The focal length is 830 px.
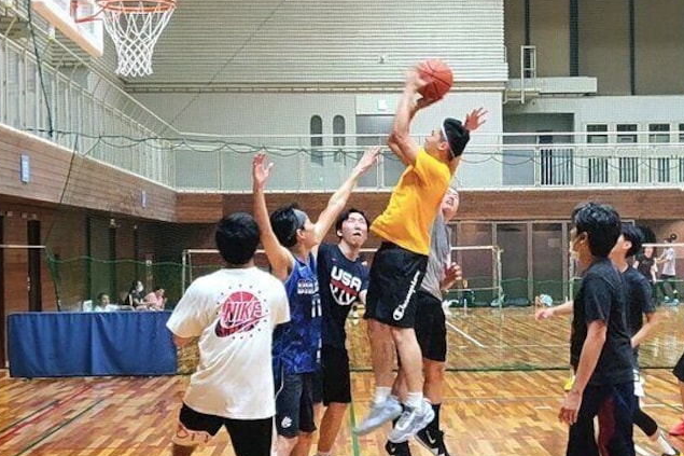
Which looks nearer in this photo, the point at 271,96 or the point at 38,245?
the point at 38,245

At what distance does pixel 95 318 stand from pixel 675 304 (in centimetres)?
1398

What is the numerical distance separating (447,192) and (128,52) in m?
9.83

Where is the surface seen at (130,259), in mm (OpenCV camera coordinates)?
(-4610, 682, 18013)

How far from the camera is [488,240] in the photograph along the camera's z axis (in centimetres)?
2338

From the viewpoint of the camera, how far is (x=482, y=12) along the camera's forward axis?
80.3 feet

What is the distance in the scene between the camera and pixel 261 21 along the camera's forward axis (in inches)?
934

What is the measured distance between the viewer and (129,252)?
18.0 meters

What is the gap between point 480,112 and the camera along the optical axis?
4.89 meters

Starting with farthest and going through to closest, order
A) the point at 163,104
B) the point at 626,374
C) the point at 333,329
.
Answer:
the point at 163,104
the point at 333,329
the point at 626,374

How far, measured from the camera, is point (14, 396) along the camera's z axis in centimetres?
1021

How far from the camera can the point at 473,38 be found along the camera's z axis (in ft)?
80.4

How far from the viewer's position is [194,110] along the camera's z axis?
23.7 m

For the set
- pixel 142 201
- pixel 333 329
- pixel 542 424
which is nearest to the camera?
pixel 333 329

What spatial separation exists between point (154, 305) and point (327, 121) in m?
12.5

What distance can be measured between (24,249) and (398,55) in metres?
13.7

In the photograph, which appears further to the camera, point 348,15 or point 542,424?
point 348,15

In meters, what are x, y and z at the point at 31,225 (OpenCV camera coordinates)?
(-5.33, -0.04, 14.16)

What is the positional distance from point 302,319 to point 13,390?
23.6 feet

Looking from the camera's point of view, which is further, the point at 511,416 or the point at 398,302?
the point at 511,416

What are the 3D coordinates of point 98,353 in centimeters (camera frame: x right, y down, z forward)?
(-343, 176, 1159)

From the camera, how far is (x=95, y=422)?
850 cm

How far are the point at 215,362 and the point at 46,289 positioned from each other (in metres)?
11.6
